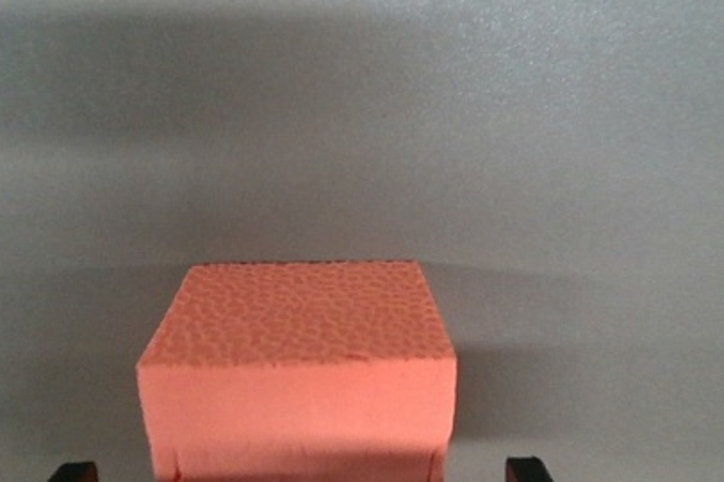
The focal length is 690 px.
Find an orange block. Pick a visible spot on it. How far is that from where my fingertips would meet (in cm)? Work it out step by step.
Where the fingertips would meet: pixel (305, 475), depth ~ 16.4 cm
Orange block: pixel (300, 381), depth ~ 12.7 cm
Ahead = object depth - fingertip depth = 12.7 - 16.4 = -3.7 cm
Right of the fingertips ~ 0.2 cm
Down from the fingertips ~ -3.1 cm
Distance = sqrt(ahead**2 + right**2 + down**2) = sqrt((-3.7)**2 + 0.2**2 + (-3.1)**2) = 4.8 cm
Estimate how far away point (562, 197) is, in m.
0.17
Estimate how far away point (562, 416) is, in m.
0.19
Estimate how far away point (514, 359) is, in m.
0.18
